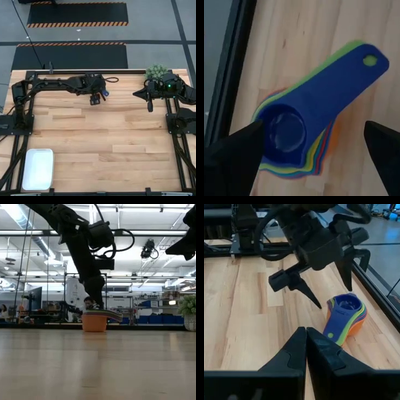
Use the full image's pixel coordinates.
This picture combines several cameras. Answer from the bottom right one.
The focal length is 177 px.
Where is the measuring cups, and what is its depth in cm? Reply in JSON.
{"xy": [345, 317], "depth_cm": 33.4}
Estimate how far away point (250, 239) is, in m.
0.663
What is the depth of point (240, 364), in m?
0.333
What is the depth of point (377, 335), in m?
0.394
